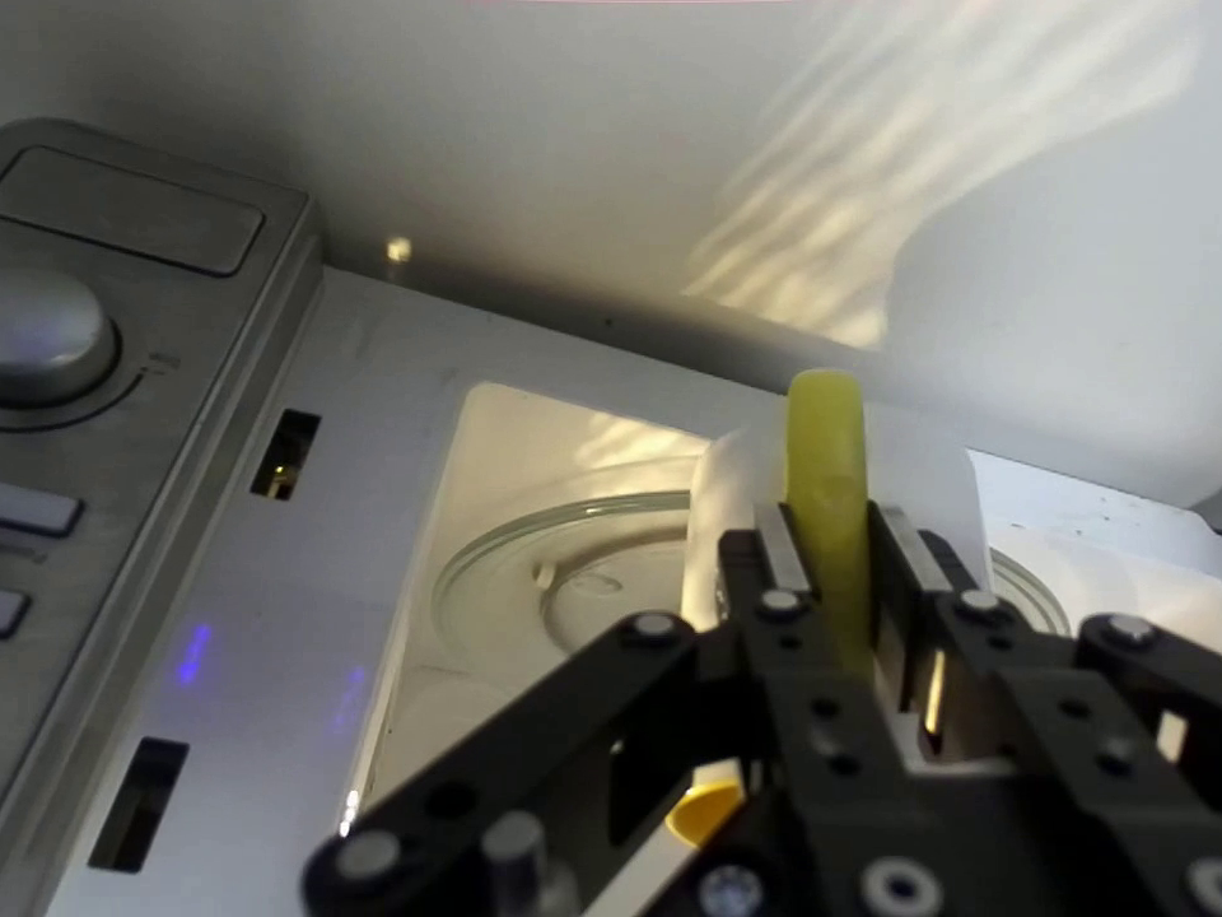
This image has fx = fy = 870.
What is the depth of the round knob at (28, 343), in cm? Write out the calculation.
Actual size ≈ 3.2 cm
Edge pixels: (4, 269), (49, 404)
Size in pixels = √((49 - 4)² + (404 - 269)²) = 142 px
Distance = focal length · actual size / size in pixels = 870 · 3.2 / 142 = 19.6 cm
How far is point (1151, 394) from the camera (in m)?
0.299
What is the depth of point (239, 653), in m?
0.200
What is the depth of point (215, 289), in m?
0.218
